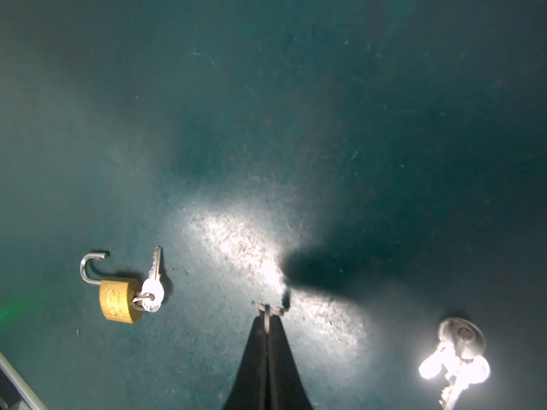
> What's farther from the viewpoint: the surface at (318, 144) or the surface at (53, 374)?
The surface at (53, 374).
> What's farther from the viewpoint: the surface at (49, 174) or the surface at (474, 209)?
The surface at (49, 174).
> What's farther from the viewpoint: the surface at (120, 369) or the surface at (361, 290)?
The surface at (120, 369).
> What's the depth to the surface at (425, 277)? No need to be exact.
10 cm.
